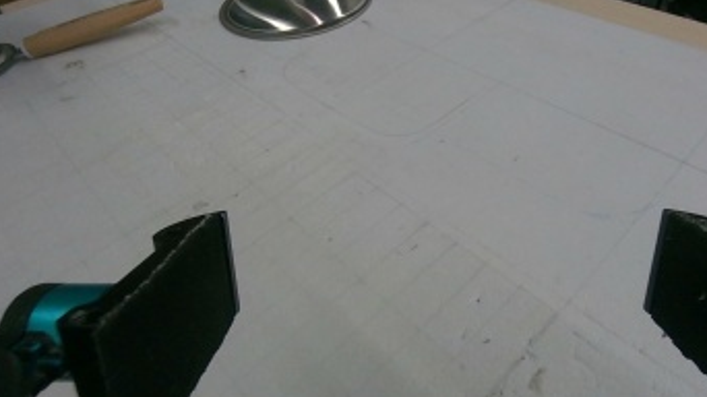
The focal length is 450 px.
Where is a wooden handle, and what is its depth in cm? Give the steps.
Pixel: (87, 29)
Edge pixels: (26, 49), (161, 4)
Span in the image = sqrt((161 - 26)**2 + (49 - 4)**2) = 142 px
Real span ~ 11.9 cm
Depth = focal length * real span / span in the image = 450 * 11.9 / 142 = 37.7 cm
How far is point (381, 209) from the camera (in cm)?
24.7
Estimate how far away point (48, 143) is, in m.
0.310
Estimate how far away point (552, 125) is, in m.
0.286
